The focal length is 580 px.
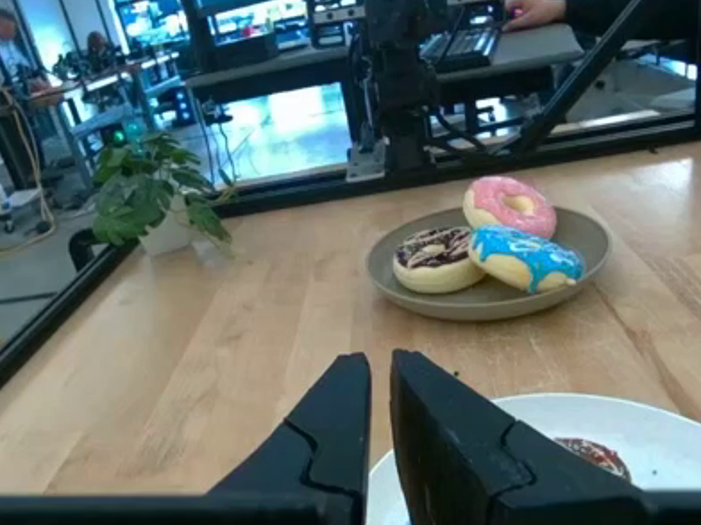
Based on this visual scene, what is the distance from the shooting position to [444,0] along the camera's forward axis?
1.730 ft

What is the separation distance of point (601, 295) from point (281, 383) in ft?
0.808

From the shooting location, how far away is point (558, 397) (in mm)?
322

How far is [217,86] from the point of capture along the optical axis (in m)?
1.250

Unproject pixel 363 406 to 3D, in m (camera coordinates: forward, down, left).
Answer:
(0.082, 0.020, -0.002)

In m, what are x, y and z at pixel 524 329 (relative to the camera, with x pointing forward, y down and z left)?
(0.422, 0.048, -0.124)

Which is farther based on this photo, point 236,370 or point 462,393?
point 236,370

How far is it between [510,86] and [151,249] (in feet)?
2.480

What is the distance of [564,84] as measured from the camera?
688 mm

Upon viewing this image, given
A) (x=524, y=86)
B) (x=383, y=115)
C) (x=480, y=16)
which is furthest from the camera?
(x=524, y=86)

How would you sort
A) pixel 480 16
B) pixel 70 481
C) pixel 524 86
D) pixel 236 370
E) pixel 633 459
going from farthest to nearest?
1. pixel 524 86
2. pixel 480 16
3. pixel 236 370
4. pixel 70 481
5. pixel 633 459

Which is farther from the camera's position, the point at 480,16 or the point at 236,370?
the point at 480,16

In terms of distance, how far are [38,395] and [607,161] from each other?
25.14 inches

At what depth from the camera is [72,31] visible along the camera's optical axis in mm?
4000

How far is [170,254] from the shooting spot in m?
0.692

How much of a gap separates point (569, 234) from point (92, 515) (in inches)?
20.70

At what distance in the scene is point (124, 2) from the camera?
3967mm

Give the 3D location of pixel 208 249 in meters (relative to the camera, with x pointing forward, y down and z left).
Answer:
(0.663, -0.016, 0.165)

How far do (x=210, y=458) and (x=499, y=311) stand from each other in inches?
8.78

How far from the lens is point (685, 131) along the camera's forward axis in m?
0.684

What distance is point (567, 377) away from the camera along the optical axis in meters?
0.368

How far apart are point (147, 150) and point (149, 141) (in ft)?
0.059

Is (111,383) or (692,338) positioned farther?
(111,383)
